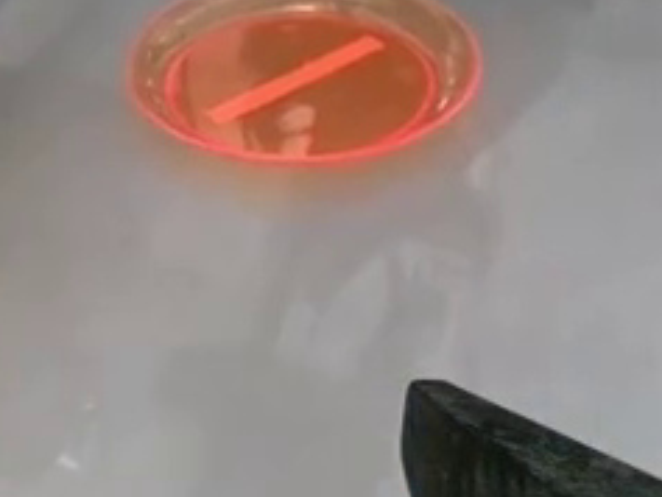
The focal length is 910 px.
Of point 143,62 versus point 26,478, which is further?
point 143,62

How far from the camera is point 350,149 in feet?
1.306

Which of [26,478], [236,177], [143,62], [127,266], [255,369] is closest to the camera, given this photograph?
[26,478]

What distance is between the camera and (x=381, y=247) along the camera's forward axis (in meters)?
0.355

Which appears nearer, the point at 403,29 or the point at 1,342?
the point at 1,342

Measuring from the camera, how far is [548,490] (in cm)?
8.3

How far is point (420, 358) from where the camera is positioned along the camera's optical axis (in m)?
0.316

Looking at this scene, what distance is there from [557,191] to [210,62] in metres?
0.172

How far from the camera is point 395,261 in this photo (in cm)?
35.0

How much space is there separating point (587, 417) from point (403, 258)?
3.39 inches

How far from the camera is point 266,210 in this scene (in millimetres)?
367

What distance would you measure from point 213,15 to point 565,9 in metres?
0.174

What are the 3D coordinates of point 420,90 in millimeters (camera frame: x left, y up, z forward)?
(-37, 71, 431)

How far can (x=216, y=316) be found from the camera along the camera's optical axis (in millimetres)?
324

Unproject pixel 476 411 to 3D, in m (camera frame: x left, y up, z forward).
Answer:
(-0.014, -0.017, 0.100)

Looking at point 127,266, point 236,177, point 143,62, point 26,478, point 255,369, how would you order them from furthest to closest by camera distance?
1. point 143,62
2. point 236,177
3. point 127,266
4. point 255,369
5. point 26,478

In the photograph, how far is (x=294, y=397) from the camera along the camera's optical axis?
0.300 metres

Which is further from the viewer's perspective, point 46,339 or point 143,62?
point 143,62

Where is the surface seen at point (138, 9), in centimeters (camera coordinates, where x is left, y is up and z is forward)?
(10.4, 12.9, 48.3)

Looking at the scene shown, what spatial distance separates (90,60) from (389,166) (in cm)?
16.5

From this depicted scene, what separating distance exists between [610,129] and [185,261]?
0.190 metres

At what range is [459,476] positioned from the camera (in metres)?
0.098

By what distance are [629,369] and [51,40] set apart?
315 mm
